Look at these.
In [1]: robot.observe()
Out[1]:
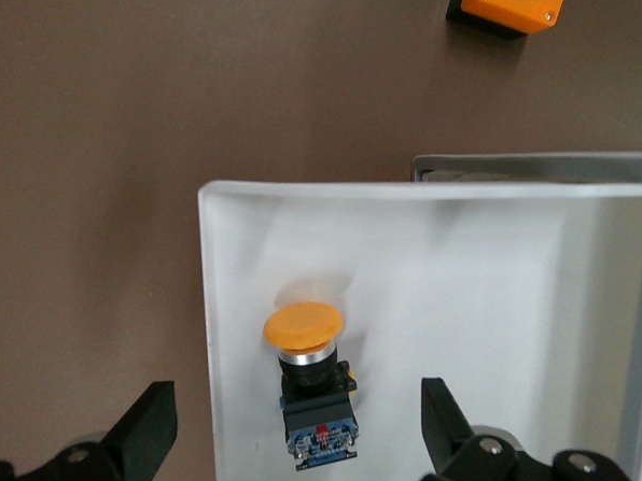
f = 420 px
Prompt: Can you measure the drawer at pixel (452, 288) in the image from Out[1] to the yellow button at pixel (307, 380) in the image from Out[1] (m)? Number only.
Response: 0.093

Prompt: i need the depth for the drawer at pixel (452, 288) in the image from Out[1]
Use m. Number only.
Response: 0.229

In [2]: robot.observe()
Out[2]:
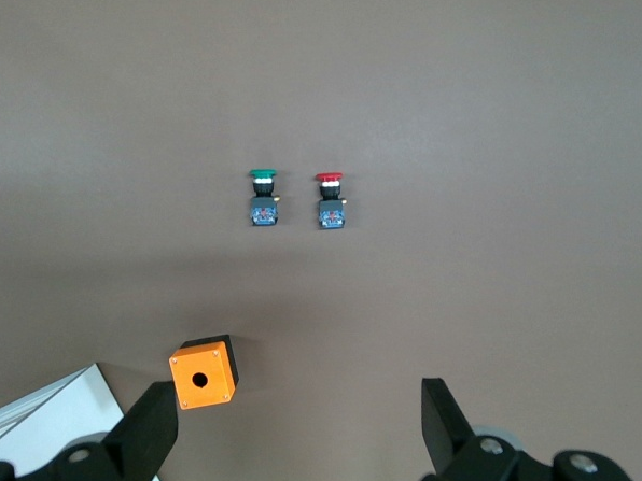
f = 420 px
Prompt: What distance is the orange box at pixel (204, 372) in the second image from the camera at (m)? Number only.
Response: 0.585

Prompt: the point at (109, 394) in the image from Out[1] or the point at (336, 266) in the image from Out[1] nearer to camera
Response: point at (336, 266) in the image from Out[1]

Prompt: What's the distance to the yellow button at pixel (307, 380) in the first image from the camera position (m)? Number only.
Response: 0.209

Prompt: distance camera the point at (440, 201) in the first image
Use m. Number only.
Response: 0.214

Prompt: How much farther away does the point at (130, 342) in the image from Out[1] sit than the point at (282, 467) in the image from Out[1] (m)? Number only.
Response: 0.199

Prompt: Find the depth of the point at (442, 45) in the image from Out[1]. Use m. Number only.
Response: 0.410

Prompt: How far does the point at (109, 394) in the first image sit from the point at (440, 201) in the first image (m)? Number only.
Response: 0.419

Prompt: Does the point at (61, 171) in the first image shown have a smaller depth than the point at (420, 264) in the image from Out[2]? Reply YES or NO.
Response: YES

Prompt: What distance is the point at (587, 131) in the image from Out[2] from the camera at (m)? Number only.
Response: 0.593

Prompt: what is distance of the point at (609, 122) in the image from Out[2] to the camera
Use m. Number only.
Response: 0.591

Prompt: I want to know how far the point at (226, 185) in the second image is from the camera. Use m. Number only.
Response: 0.613

